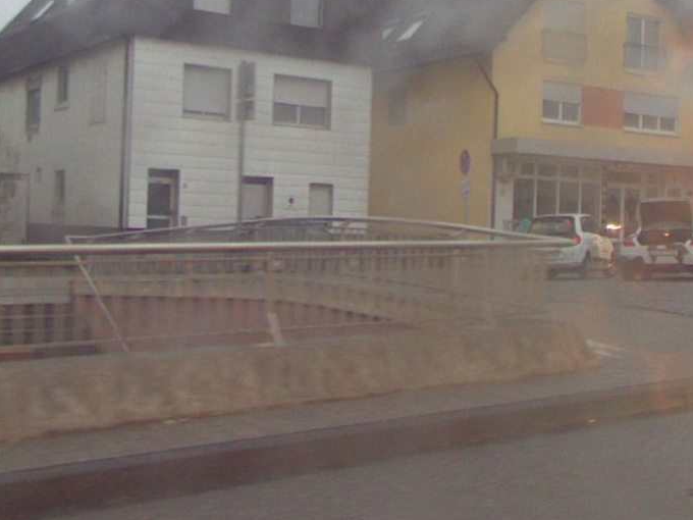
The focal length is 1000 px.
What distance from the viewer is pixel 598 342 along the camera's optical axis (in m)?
9.14

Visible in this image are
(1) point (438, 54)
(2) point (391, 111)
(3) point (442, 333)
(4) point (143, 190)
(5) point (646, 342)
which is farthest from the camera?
(2) point (391, 111)

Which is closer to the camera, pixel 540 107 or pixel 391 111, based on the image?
pixel 540 107

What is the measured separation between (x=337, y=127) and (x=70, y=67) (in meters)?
8.84

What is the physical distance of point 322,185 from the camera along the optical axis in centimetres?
3254

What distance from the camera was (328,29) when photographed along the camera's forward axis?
31.9 meters

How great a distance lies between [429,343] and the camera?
744 cm

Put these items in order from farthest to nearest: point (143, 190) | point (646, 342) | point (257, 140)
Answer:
point (257, 140) > point (143, 190) > point (646, 342)

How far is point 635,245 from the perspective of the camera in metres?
21.8

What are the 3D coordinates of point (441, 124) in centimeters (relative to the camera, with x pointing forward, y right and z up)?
(3622, 338, 467)

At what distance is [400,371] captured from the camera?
7178 millimetres

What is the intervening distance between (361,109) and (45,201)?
36.3ft

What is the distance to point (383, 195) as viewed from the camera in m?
39.2

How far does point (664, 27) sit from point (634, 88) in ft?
9.44

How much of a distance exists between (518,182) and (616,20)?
7093 millimetres

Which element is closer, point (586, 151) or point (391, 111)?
point (586, 151)

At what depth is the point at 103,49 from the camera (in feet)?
96.8

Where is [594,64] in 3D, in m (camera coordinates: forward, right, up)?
(37.22, 9.01, 6.88)

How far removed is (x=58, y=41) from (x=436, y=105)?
13.5m

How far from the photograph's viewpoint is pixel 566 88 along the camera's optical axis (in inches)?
1439

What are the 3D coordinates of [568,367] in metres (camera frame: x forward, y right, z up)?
(8.01, 1.70, -0.80)

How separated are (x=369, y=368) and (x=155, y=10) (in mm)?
23139

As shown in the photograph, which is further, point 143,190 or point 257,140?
point 257,140
